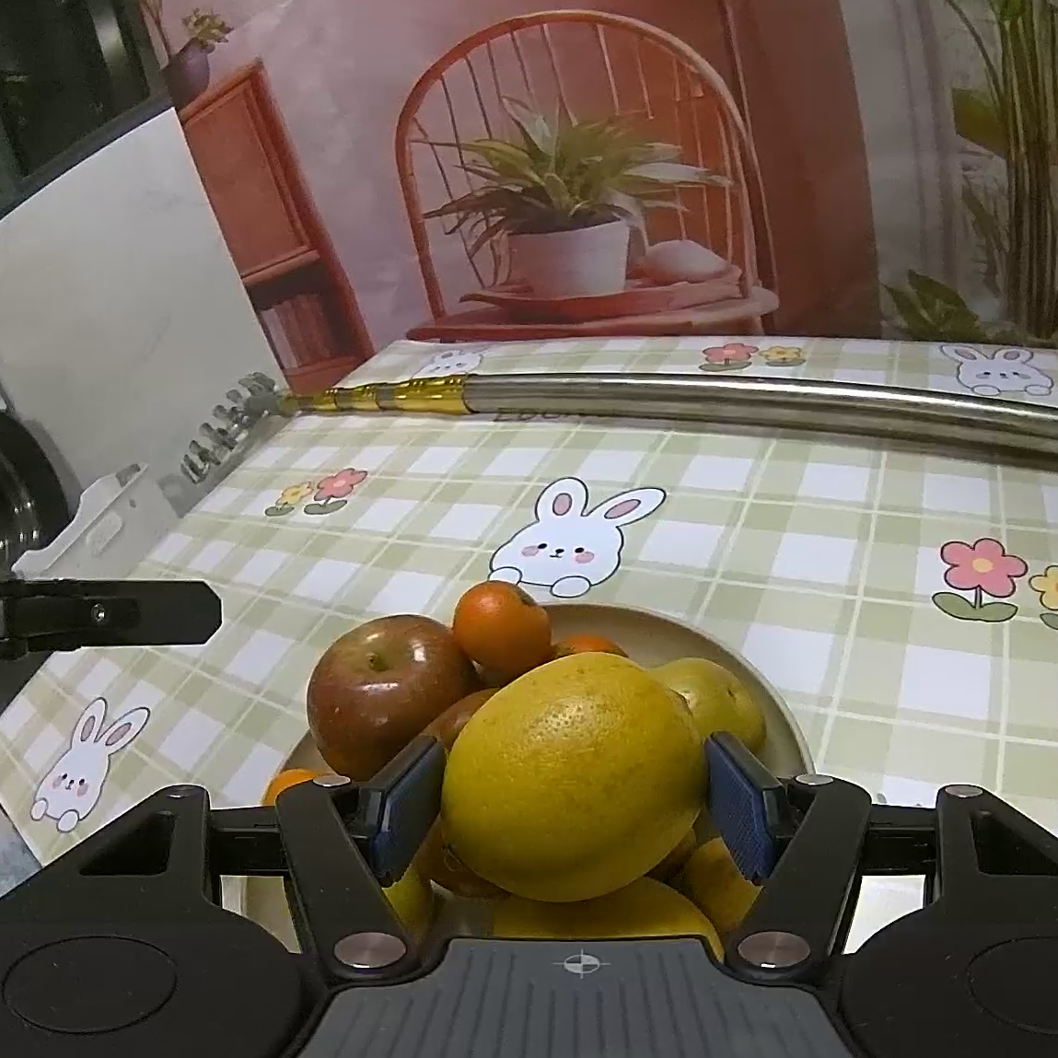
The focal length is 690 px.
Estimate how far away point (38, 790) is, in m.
0.316
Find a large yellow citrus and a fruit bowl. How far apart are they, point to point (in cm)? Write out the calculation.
Large yellow citrus: pixel (574, 778), depth ≈ 12.0 cm
Fruit bowl: pixel (781, 714), depth ≈ 21.6 cm
Gap in the image plane ≈ 6.8 cm
Depth gap = 21.6 - 12.0 = 9.6 cm
Distance = √(gap in the image plane² + depth gap²) = √(6.8² + 9.6²) = 11.8 cm
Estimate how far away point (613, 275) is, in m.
0.719
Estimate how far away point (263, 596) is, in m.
0.397
